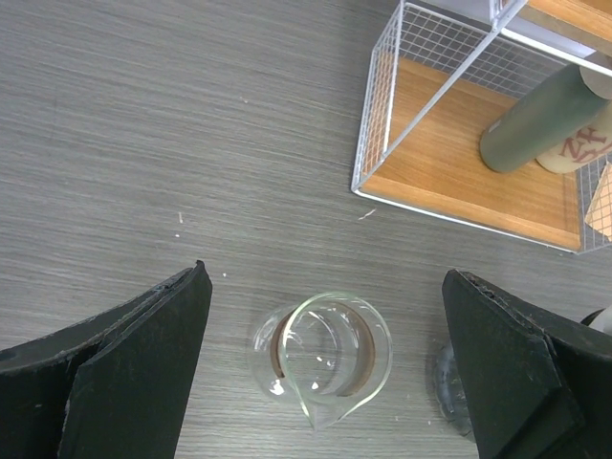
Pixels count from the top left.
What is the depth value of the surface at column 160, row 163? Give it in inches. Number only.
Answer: 15.9
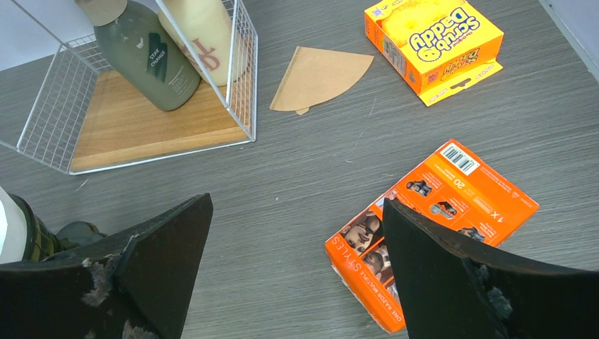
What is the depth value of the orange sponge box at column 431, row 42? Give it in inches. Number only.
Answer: 13.9
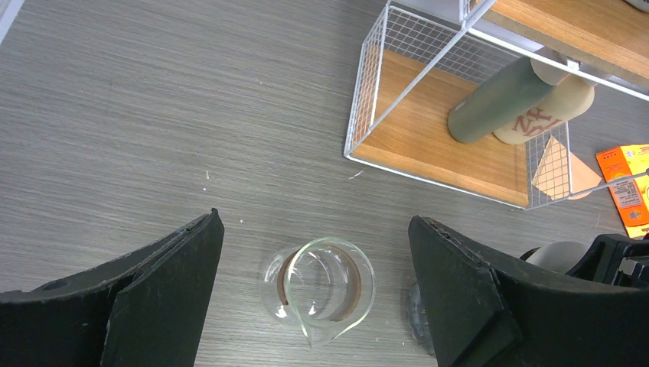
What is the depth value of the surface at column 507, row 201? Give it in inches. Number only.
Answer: 19.3
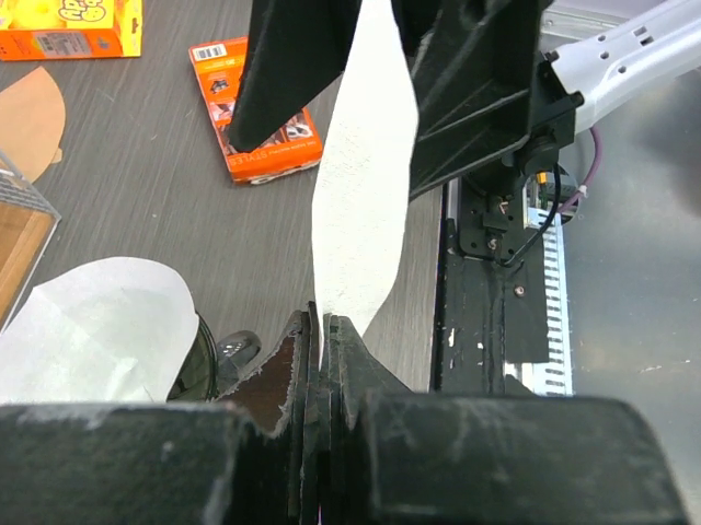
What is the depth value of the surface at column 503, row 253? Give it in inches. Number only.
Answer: 19.4
